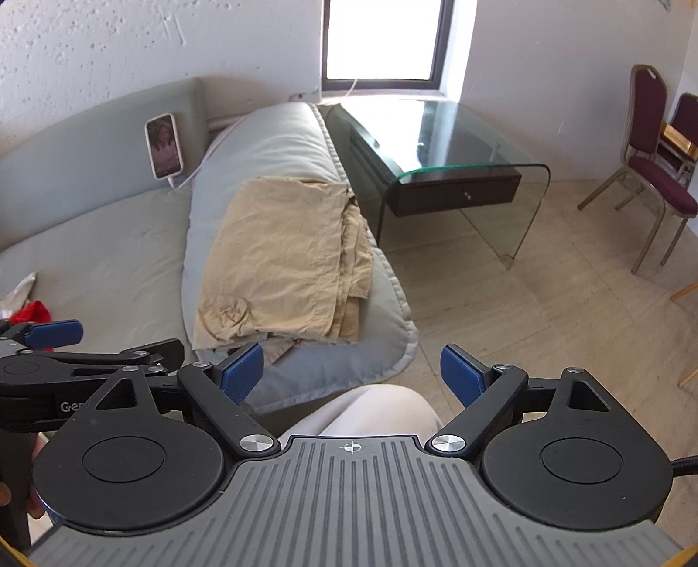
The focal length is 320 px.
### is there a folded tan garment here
yes

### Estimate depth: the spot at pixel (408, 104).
approx. 1035 mm

